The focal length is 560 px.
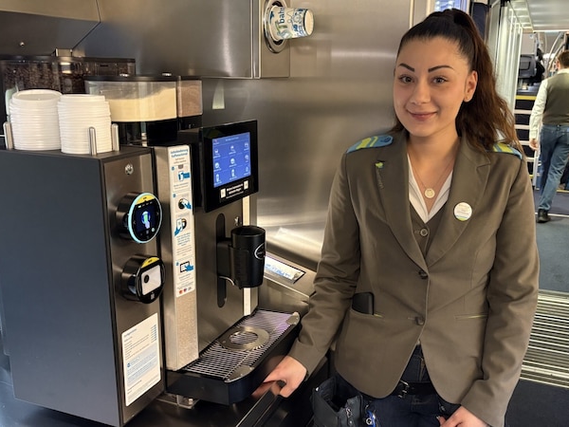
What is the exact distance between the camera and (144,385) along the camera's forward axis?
3.62 feet

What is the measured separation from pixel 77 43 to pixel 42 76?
0.29 meters

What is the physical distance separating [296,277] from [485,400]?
669 mm

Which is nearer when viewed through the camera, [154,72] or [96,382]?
[96,382]

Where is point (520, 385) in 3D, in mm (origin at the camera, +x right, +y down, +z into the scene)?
(1213, 886, 2846)

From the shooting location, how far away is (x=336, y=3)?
5.16ft

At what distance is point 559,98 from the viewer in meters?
5.57

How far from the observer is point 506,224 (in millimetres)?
1113

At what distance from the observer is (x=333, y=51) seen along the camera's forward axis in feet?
5.26

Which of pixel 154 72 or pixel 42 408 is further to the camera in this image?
pixel 154 72

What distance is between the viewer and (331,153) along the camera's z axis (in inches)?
66.0

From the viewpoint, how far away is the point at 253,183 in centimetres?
134

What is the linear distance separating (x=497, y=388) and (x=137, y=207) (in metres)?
0.79

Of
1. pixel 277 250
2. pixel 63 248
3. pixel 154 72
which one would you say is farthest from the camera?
pixel 277 250

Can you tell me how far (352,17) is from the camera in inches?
61.8

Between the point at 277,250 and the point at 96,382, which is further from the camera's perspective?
the point at 277,250

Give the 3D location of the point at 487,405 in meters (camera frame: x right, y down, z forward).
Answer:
(0.41, 0.39, 1.12)

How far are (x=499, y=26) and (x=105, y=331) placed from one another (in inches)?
162

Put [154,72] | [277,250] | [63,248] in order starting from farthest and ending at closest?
[277,250] > [154,72] > [63,248]

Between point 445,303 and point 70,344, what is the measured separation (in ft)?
2.40

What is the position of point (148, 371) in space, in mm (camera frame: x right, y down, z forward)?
(-265, 308, 1109)

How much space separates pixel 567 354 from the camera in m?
3.11

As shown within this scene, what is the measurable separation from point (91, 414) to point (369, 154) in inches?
30.0
